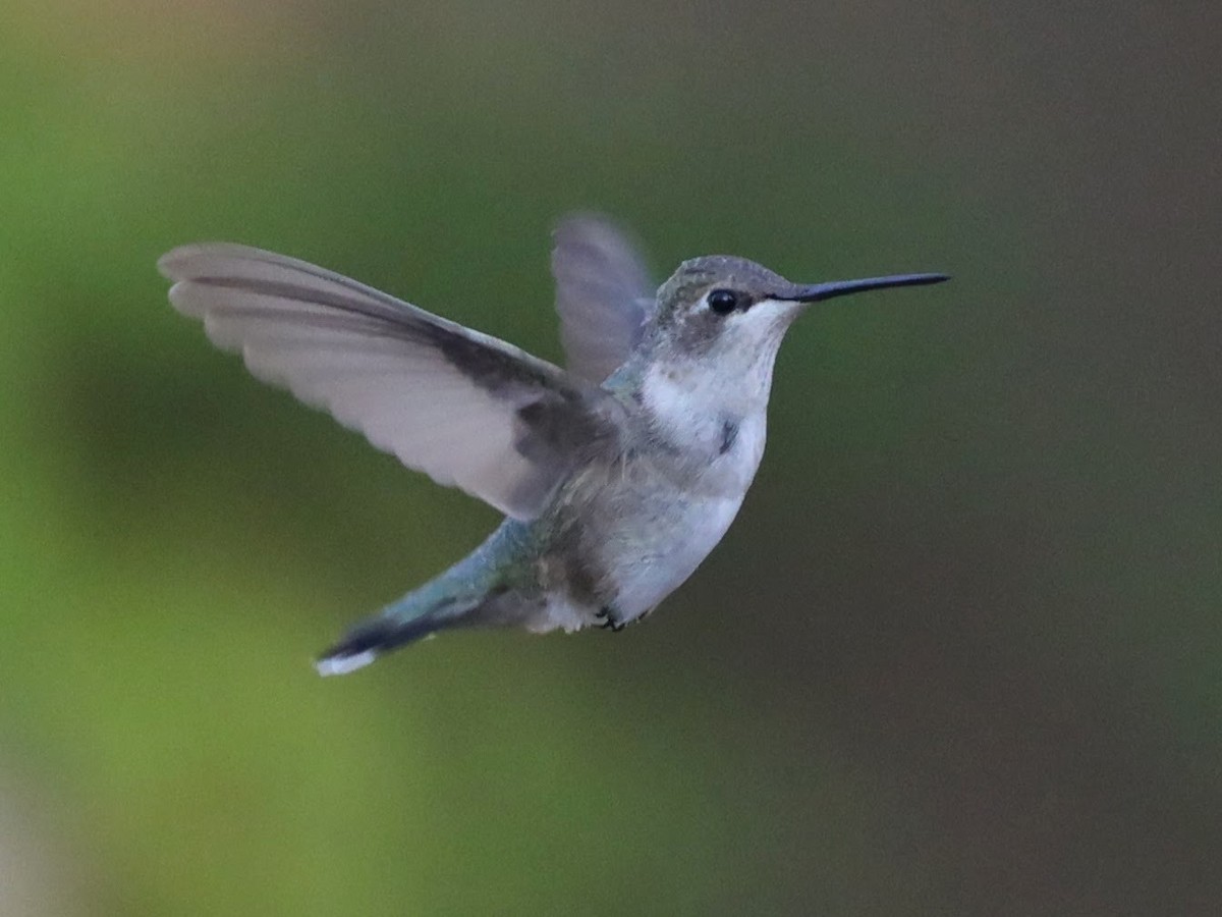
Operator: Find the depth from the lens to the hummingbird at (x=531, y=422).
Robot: 19.0 centimeters
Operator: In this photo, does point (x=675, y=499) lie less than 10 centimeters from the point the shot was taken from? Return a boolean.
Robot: False
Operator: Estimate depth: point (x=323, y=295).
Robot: 17.1 centimeters
